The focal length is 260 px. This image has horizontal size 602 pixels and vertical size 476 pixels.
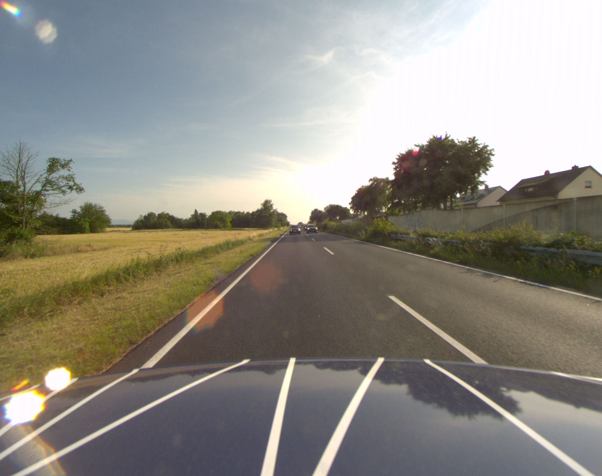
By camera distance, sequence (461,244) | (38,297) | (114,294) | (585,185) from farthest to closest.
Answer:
(585,185) → (461,244) → (114,294) → (38,297)

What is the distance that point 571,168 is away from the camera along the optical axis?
43.4 meters

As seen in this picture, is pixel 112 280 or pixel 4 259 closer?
pixel 112 280

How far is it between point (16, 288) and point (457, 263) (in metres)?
15.3

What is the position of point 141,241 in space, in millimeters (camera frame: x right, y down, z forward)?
(-21750, 503, 34939)

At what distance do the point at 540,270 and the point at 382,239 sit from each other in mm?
12692

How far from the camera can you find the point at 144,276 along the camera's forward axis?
11.7m

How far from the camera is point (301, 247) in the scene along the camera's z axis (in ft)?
62.1

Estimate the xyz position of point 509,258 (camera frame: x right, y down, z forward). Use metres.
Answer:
(6.71, 0.65, 8.67)

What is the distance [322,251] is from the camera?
1545 centimetres

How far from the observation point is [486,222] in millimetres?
27019

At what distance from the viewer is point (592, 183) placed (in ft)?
135

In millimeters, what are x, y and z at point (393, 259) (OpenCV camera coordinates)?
(4114, 922, 11833)

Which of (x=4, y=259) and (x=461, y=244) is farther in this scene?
(x=4, y=259)

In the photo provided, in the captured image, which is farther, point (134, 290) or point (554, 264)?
point (134, 290)

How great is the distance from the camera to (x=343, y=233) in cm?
3503

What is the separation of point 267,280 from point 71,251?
24.5 meters

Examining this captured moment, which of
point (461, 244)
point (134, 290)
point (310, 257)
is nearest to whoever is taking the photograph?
point (134, 290)

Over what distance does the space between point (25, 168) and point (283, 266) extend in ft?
98.2

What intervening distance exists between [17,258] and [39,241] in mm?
5752

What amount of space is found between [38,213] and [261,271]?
26.6m

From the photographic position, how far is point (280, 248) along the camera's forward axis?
61.6ft

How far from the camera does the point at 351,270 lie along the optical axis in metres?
9.35
